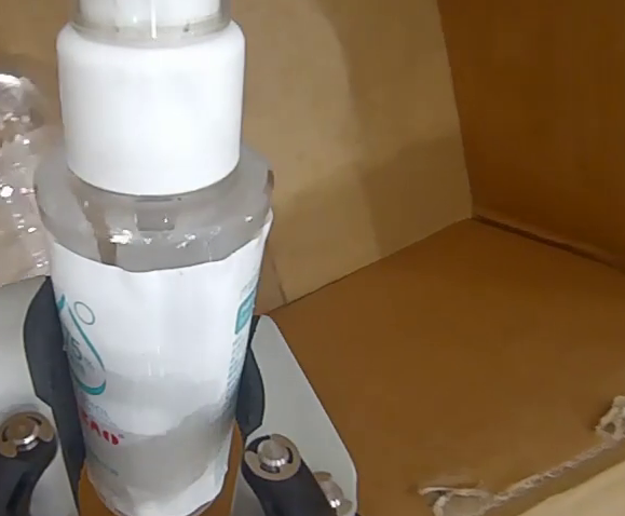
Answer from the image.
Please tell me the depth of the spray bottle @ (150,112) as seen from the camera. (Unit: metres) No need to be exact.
roughly 0.07 m

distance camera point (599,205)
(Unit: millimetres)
roughly 242 mm

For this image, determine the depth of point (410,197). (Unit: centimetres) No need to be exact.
roughly 31 cm

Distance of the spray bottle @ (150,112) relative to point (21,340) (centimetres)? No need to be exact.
roughly 5 cm

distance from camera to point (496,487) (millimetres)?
roughly 169 mm

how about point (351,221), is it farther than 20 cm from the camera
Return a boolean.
true

